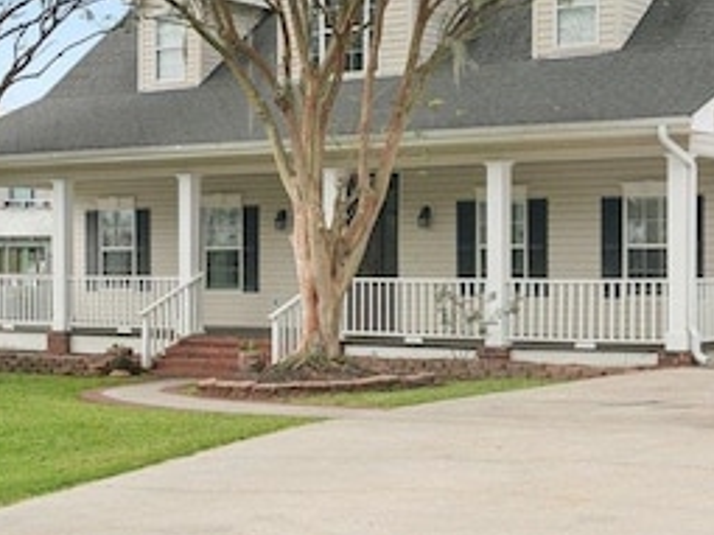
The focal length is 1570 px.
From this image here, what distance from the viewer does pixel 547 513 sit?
8.72 metres

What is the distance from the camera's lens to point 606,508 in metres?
8.82

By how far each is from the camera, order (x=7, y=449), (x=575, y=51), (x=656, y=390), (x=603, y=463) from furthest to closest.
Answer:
1. (x=575, y=51)
2. (x=656, y=390)
3. (x=7, y=449)
4. (x=603, y=463)

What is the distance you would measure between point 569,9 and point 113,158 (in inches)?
276

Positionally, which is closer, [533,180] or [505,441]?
[505,441]

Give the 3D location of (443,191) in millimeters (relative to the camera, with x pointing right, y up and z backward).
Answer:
(1289, 1116, -23176)

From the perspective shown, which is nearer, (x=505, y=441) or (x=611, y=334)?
(x=505, y=441)

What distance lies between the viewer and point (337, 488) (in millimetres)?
9921

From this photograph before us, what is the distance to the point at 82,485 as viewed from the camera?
34.1ft

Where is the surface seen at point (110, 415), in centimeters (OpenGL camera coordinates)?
(-243, -147, -1565)

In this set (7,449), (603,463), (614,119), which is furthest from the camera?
(614,119)

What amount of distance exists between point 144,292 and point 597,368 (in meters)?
8.46

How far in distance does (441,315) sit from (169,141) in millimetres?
4984

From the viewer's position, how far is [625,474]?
10.0m

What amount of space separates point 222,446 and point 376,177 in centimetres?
697

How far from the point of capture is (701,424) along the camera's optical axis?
1259 centimetres

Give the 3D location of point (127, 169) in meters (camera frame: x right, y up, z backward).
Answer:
(-3.45, 1.47, -23.96)

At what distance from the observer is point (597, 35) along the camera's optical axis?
21.6 m

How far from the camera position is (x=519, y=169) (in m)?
22.5

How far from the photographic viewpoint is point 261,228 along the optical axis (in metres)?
25.1

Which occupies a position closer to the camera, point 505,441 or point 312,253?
point 505,441

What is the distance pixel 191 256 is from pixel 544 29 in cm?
605

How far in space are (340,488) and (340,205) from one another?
30.4 feet
